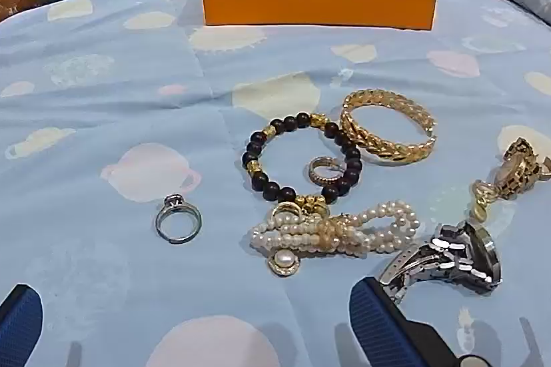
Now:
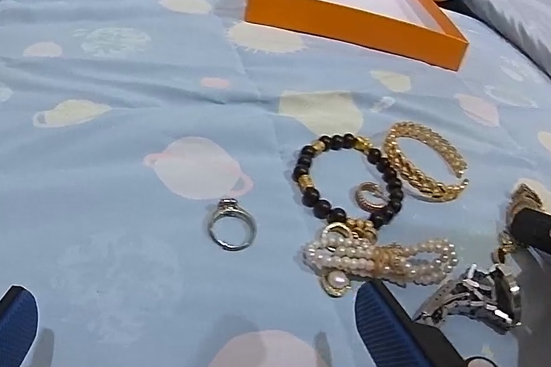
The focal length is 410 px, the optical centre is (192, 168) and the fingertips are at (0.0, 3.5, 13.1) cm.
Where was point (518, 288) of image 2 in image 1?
[491, 243]
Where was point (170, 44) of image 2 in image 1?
[132, 61]
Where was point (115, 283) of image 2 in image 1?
[71, 286]
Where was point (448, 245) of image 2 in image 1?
[403, 207]
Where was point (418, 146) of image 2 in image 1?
[380, 112]
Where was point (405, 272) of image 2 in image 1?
[358, 241]
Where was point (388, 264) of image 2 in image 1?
[335, 235]
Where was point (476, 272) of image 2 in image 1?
[443, 231]
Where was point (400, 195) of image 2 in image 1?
[358, 164]
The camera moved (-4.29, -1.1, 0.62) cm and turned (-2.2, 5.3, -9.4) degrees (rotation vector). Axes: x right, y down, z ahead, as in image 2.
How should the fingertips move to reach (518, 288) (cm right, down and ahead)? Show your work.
Same point in image 1: (491, 243)
Lens distortion: too large to triangulate
Estimated depth ≈ 13.1 cm
Right of the camera ≈ 14.2 cm
Down from the camera ≈ 5.2 cm
Offset = (right, down, depth) - fingertips = (14.2, 5.2, 13.1) - (0.0, 3.5, 13.1) = (14.2, 1.7, 0.0) cm
Would the fingertips close on that exact spot? no
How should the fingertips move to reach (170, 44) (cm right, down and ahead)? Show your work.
Same point in image 1: (132, 61)
Lens distortion: small
Without the rotation = (132, 61) rotated by (2.2, -5.3, 9.4) degrees = (112, 30)
Parallax in x = 112 - 170 = -58 px
Pixels from centre = 112 - 192 = -80 px
Depth = (focal length * move right - pixels from centre * move ahead) / parallax = (410 * (-4.29) - (-80) * 0.62) / (-58) = (-1758.9 - (-49.6)) / (-58) = -1709.3 / (-58) = 29.5 cm
Right of the camera ≈ -1.6 cm
Down from the camera ≈ -9.2 cm
Offset = (right, down, depth) - fingertips = (-1.6, -9.2, 29.5) - (0.0, 3.5, 13.1) = (-1.6, -12.7, 16.4) cm
Would the fingertips close on that exact spot? no
